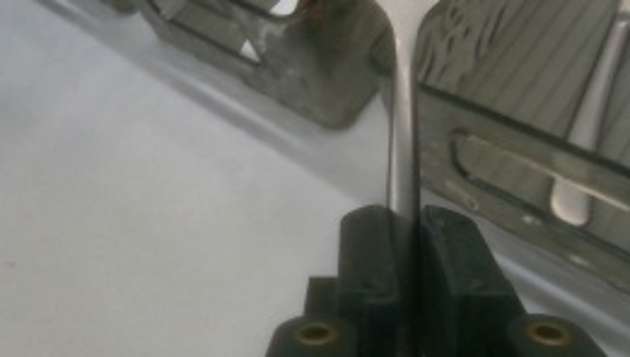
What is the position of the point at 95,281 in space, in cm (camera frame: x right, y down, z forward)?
(-10.6, 5.0, 26.0)

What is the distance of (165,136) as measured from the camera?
293 millimetres

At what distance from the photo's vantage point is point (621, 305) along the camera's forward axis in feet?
0.612

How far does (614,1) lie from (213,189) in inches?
8.69

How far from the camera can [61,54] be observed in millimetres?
353

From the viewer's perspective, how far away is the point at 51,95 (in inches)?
13.23

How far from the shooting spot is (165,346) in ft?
0.763

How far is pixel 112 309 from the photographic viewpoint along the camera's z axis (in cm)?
24.9

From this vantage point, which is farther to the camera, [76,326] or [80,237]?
[80,237]

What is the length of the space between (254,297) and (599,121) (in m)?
0.171

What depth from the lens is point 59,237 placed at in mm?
279

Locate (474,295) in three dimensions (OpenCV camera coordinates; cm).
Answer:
(2.2, 1.6, 7.0)

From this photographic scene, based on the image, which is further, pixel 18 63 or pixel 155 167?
pixel 18 63

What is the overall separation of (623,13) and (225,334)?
0.241 metres

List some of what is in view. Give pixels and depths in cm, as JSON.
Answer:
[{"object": "similar metal utensil", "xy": [602, 104], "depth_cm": 22.7}]

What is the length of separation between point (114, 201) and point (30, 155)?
2.86 inches

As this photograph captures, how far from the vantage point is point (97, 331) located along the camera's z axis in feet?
0.805
